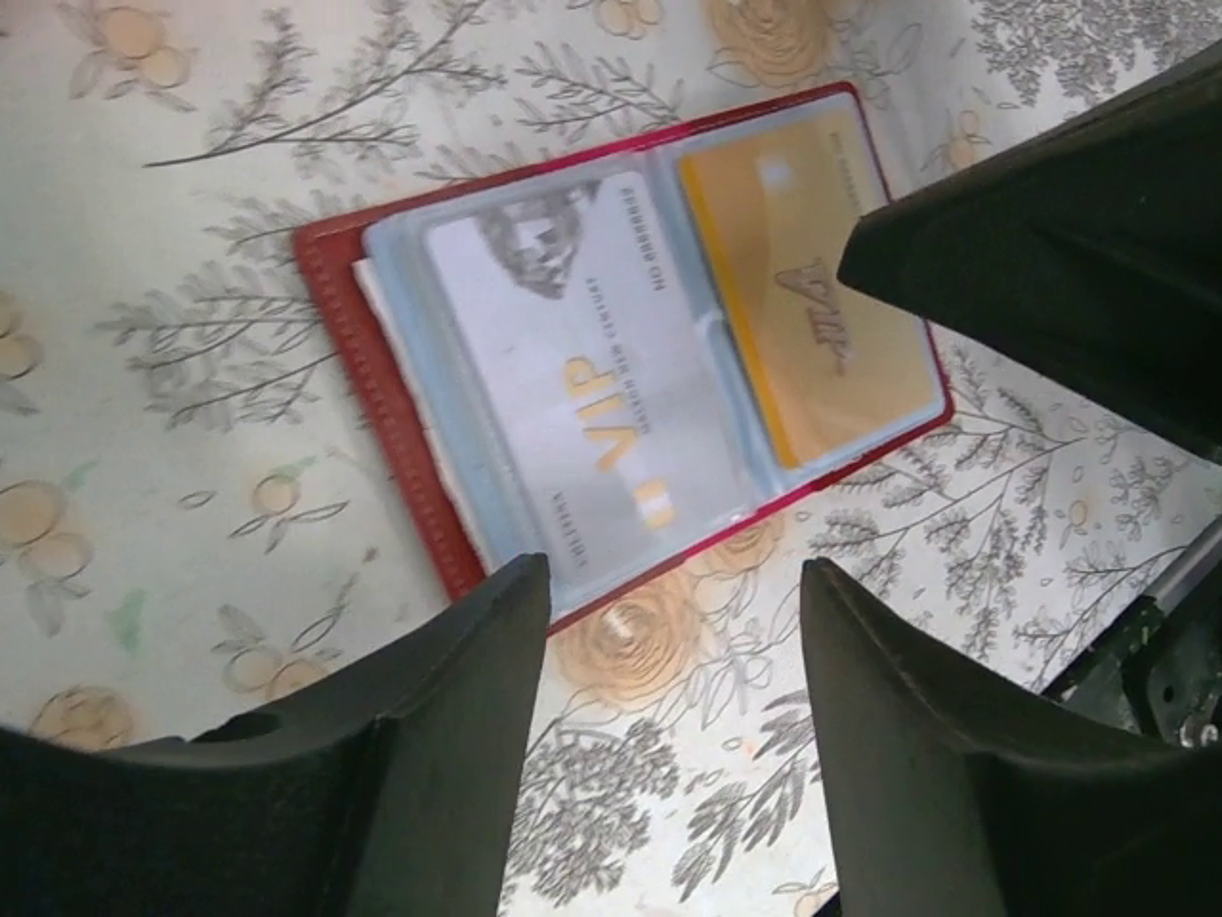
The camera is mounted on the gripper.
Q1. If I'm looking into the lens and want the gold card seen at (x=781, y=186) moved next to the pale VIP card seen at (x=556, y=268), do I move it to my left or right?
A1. right

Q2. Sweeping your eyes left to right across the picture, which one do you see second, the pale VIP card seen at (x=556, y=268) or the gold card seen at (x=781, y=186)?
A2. the gold card

